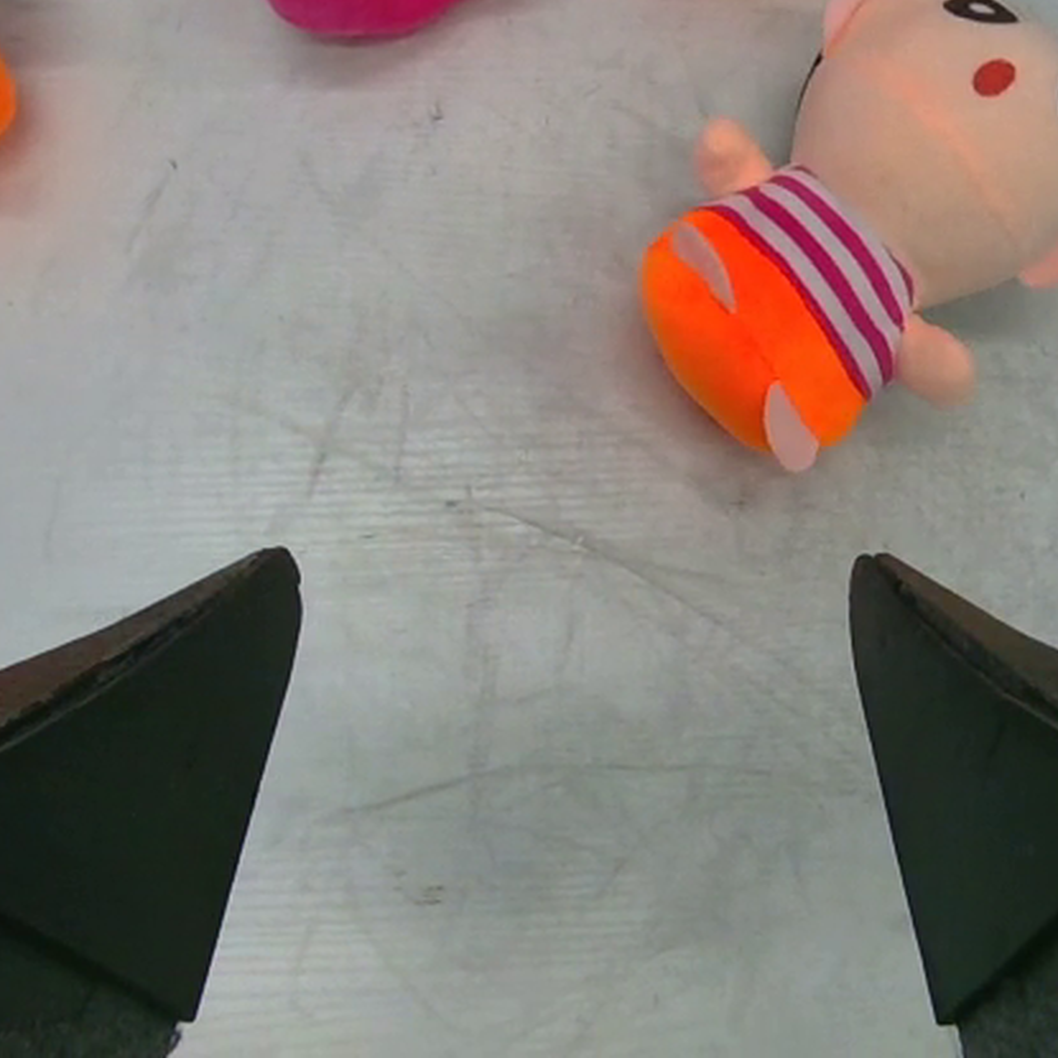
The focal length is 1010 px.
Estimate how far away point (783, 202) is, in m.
0.31
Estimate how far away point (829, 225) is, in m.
0.31
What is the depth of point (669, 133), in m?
0.38
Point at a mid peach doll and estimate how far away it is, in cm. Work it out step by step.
Location: (949, 172)
Edge pixels: (699, 401), (1053, 34)
Apparent size = √((1053 - 699)² + (401 - 34)²) = 510 px
True size ≈ 15.5 cm
Depth = focal length · true size / apparent size = 1010 · 15.5 / 510 = 30.7 cm
